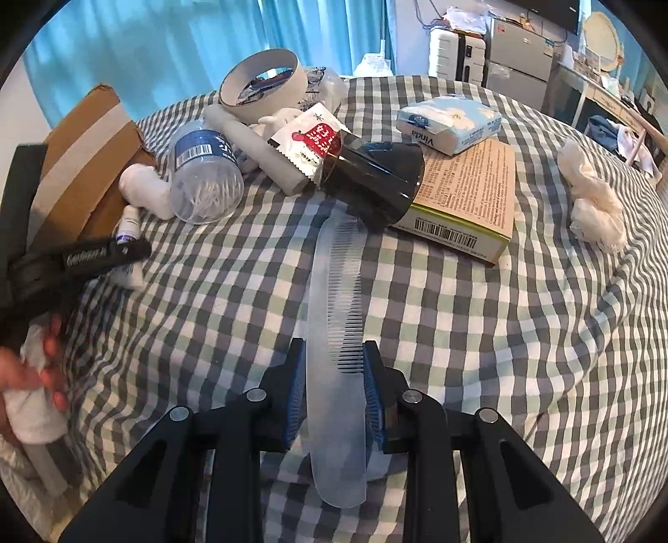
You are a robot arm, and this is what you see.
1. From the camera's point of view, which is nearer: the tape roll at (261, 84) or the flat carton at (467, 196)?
The flat carton, by the look of it.
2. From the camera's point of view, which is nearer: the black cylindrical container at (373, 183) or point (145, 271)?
The black cylindrical container at (373, 183), by the look of it.
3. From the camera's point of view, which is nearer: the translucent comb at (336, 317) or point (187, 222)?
The translucent comb at (336, 317), by the look of it.
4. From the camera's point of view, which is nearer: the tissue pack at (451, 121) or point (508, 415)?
Point (508, 415), by the look of it.
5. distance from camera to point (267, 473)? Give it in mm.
Approximately 101 millimeters.
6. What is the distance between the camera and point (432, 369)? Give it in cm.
Maybe 12.0 centimeters.
